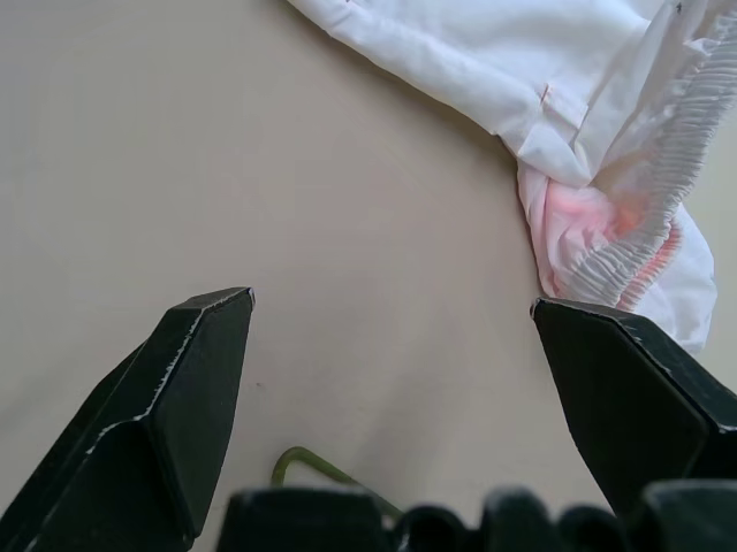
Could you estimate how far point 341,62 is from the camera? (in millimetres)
212 mm
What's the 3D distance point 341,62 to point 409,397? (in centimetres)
15.4 cm
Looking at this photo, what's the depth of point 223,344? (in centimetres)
8.1 cm
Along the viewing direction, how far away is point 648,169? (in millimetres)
210 mm
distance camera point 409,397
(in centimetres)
17.6 cm
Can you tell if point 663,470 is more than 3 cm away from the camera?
yes
